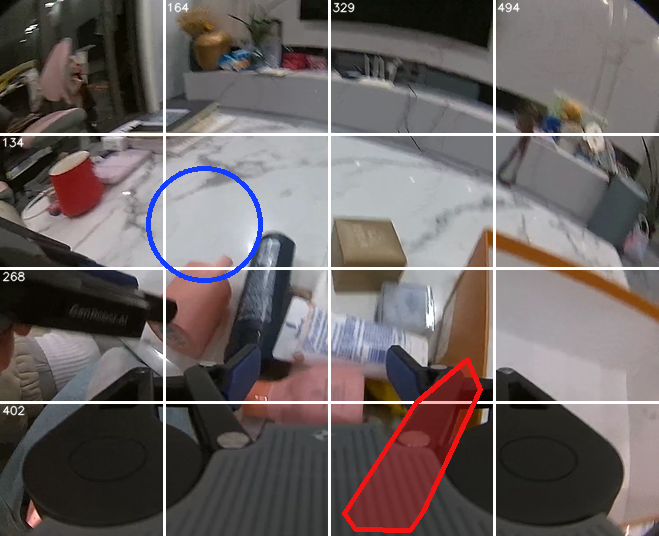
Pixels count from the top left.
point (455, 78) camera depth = 148.7 centimeters
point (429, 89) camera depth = 158.7 centimeters
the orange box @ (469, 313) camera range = 20.5 centimeters
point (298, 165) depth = 52.2 centimeters
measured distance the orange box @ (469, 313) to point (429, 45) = 190.5 centimeters
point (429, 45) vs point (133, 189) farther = point (429, 45)
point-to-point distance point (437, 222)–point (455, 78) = 167.9 centimeters
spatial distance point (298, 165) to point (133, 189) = 30.5 centimeters
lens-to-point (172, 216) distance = 40.7 centimeters
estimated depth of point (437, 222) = 42.7 centimeters
